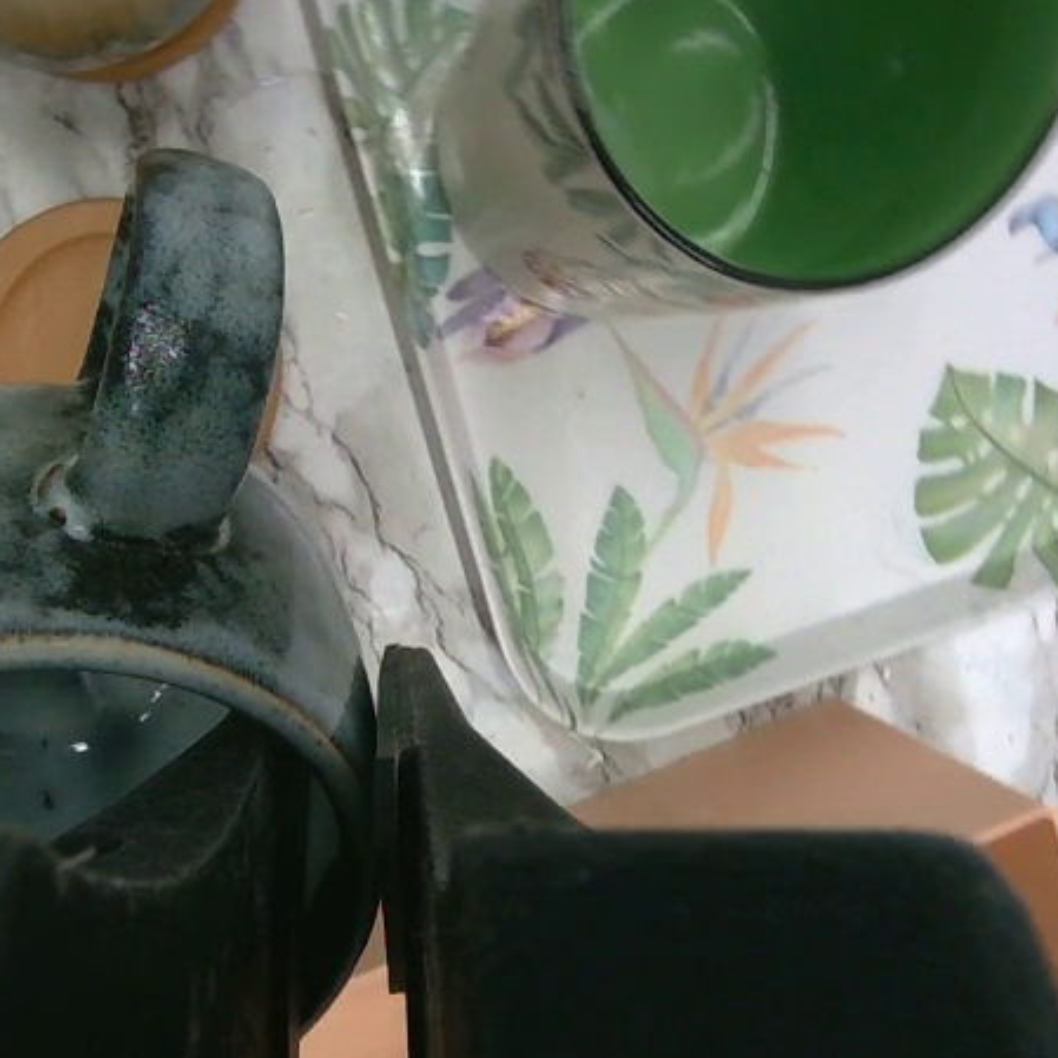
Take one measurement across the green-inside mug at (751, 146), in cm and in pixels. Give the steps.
Actual size: about 13.4 cm
Edges: (439, 146), (1040, 146)
Size in pixels = 1040 - 439 = 601 px
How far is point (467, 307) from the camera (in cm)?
26.9
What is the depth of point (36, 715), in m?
0.16
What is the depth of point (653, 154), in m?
0.26
